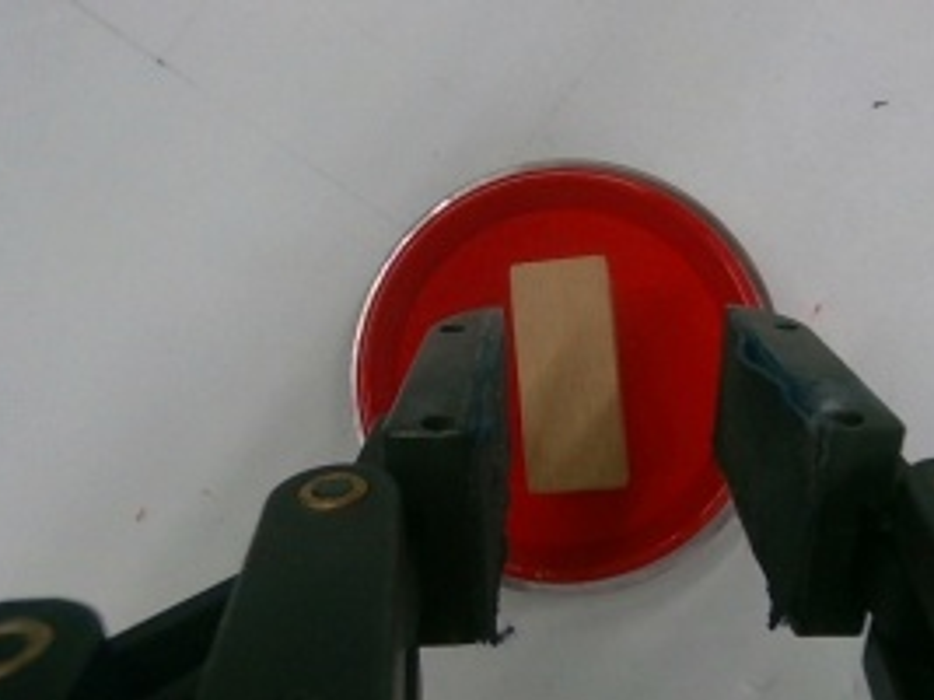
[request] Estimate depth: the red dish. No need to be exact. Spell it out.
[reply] one hundred forty-one millimetres
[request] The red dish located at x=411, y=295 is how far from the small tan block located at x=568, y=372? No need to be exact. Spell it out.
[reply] forty-nine millimetres
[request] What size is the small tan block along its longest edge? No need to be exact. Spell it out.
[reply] thirty-two millimetres
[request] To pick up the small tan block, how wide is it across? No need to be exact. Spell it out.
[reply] fourteen millimetres
